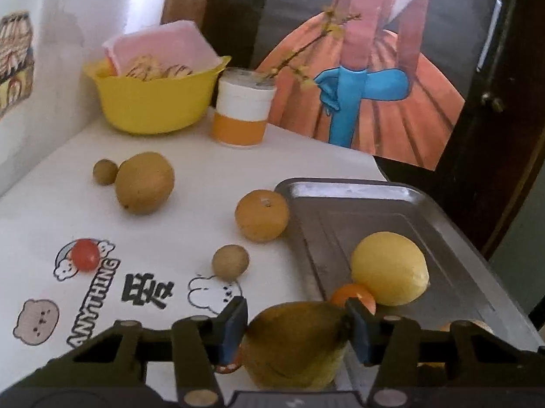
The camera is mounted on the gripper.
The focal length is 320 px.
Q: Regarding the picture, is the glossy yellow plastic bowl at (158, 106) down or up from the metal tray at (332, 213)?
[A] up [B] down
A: [A] up
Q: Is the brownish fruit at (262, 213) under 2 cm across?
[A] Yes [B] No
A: [B] No
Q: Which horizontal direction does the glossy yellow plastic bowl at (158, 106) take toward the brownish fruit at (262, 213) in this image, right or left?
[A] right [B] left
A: [A] right
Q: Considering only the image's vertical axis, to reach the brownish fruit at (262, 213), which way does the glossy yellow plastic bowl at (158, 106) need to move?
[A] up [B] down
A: [B] down
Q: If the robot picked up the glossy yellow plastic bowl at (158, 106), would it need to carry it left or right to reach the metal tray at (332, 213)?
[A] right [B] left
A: [A] right
